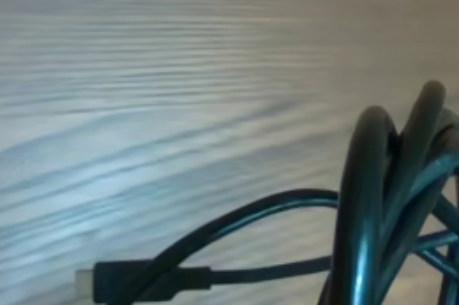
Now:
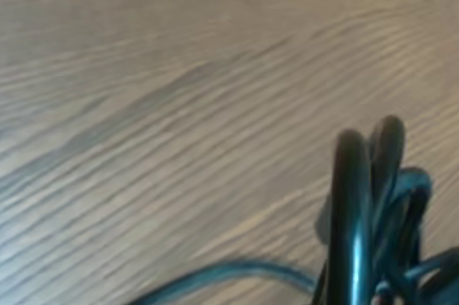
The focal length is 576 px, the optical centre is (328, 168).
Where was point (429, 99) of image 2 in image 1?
out of view
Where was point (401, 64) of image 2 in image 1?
out of view
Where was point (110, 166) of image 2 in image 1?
hidden
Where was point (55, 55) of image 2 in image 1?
[353, 46]
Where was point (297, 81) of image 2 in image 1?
out of view
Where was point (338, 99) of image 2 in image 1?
out of view
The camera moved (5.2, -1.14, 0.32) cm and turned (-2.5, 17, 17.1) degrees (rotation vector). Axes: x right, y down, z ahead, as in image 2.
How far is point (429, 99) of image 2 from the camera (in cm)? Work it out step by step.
Same point in image 1: out of view, so can't triangulate
Estimated depth ≈ 62.6 cm
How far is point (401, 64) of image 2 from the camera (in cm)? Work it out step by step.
Same point in image 1: out of view, so can't triangulate
Estimated depth ≈ 61.6 cm
